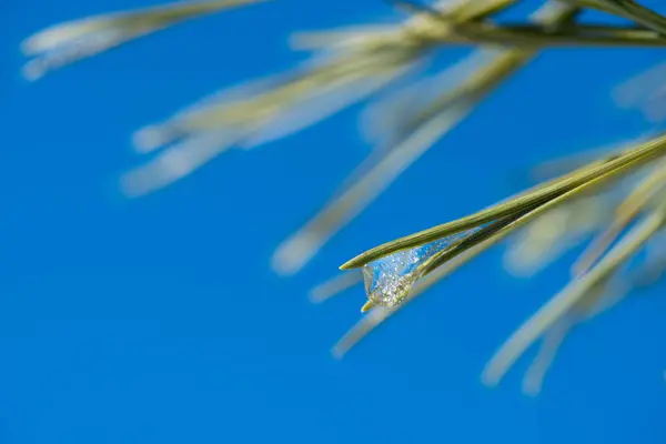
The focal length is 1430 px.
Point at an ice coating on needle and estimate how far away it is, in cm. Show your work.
Location: (402, 270)
Edges: (367, 293), (480, 228)
Span in pixels = sqrt((480 - 367)**2 + (293 - 228)**2) = 130 px
Actual span ~ 1.1 cm
Distance = focal length * actual span / span in pixels = 1430 * 1.1 / 130 = 12.1 cm
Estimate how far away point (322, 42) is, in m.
0.16
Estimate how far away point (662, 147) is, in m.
0.12
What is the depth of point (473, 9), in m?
0.14
